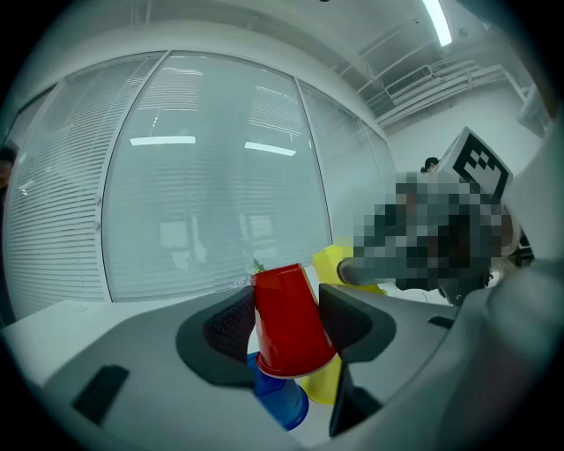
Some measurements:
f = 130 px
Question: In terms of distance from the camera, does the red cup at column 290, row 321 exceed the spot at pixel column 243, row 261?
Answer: no

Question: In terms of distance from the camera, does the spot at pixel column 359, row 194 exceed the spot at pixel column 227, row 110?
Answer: yes

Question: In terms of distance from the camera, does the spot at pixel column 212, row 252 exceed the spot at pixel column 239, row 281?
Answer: yes

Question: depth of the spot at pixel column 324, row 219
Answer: 762 mm

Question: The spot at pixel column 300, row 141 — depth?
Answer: 749 mm

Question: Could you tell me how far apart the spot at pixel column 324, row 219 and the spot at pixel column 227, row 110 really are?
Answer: 802 mm

